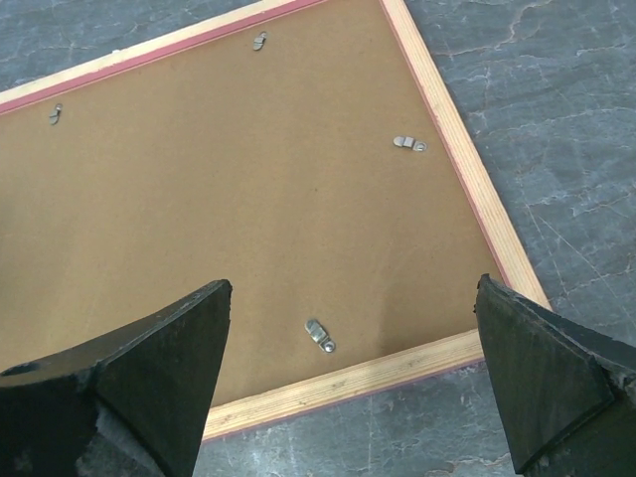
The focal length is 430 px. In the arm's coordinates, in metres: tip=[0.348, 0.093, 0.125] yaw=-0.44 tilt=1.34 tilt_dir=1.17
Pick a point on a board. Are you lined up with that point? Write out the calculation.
Board: pixel (217, 168)
Going straight down, the gripper lands at: (386, 352)
Offset right in the image ≈ -0.122 m
Offset up in the image ≈ 0.138 m
Image right, in the arm's axes = (cos(yaw), sin(yaw)) = (cos(-0.44), sin(-0.44)) = (0.905, -0.426)
Image up, in the arm's axes = (-sin(yaw), cos(yaw)) = (0.426, 0.905)
Move = offset right × image right + offset up × image up = -0.122 × (0.905, -0.426) + 0.138 × (0.426, 0.905) = (-0.052, 0.177) m
Goal = tip + move = (0.348, 0.093) + (-0.052, 0.177) = (0.296, 0.270) m
Distance to move = √((-0.052)² + 0.177²) = 0.184 m
Lined up (within 0.02 m)? 0.184 ≥ 0.02, so no
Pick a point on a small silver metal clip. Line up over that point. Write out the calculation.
Small silver metal clip: pixel (316, 330)
Going straight down, the gripper lands at: (386, 352)
Offset right in the image ≈ -0.042 m
Offset up in the image ≈ 0.014 m
Image right, in the arm's axes = (cos(yaw), sin(yaw)) = (cos(-0.44), sin(-0.44)) = (0.905, -0.426)
Image up, in the arm's axes = (-sin(yaw), cos(yaw)) = (0.426, 0.905)
Move = offset right × image right + offset up × image up = -0.042 × (0.905, -0.426) + 0.014 × (0.426, 0.905) = (-0.032, 0.031) m
Goal = tip + move = (0.348, 0.093) + (-0.032, 0.031) = (0.316, 0.124) m
Distance to move = √((-0.032)² + 0.031²) = 0.045 m
Lined up before the move (within 0.02 m)? 0.045 ≥ 0.02, so no
